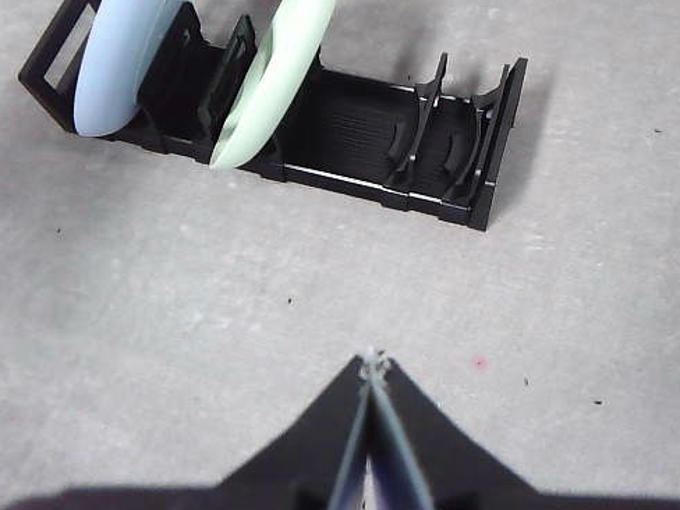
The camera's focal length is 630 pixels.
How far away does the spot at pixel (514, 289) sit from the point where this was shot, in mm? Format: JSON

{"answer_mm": 498}

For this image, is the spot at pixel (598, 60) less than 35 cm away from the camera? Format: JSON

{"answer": false}

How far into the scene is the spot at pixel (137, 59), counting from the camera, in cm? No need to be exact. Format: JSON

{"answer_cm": 47}

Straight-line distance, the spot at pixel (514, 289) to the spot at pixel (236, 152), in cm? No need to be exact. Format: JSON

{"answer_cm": 24}

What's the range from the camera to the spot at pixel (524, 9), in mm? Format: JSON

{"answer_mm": 600}

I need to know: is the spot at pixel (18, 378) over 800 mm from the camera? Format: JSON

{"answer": false}

